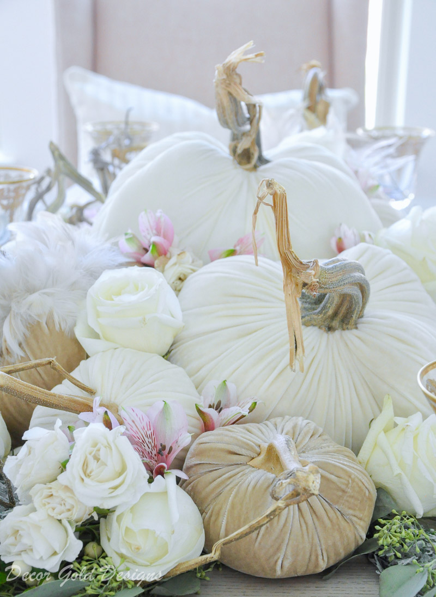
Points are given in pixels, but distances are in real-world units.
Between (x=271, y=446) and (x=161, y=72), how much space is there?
195cm

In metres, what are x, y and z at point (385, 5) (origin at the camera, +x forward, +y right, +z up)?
(2.47, 0.71, 1.25)

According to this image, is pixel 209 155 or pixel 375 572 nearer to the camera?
pixel 375 572

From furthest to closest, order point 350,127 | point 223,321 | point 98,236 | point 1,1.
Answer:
point 1,1 → point 350,127 → point 98,236 → point 223,321

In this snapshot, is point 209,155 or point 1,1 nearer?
point 209,155

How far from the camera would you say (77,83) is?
71.6 inches

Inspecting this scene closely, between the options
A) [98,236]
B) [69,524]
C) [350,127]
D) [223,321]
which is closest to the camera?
[69,524]

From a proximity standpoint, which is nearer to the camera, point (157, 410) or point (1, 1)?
point (157, 410)

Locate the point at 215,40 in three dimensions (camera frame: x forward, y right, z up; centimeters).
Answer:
(206, -1, 92)

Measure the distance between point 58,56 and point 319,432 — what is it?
1.95m

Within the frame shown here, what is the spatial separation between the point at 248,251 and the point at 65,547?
0.36 meters

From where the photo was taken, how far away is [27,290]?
0.53m

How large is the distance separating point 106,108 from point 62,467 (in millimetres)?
1593

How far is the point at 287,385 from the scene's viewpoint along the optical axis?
0.49 m

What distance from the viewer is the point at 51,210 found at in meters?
0.97

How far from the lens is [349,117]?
2.06 meters

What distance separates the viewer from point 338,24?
2.06m

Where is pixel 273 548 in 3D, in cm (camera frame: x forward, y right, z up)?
(38, 4, -16)

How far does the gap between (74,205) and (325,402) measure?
693 mm

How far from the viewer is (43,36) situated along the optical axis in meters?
2.82

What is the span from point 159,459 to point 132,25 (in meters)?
2.00

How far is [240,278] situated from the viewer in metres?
0.55

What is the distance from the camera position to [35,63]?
2.89 meters
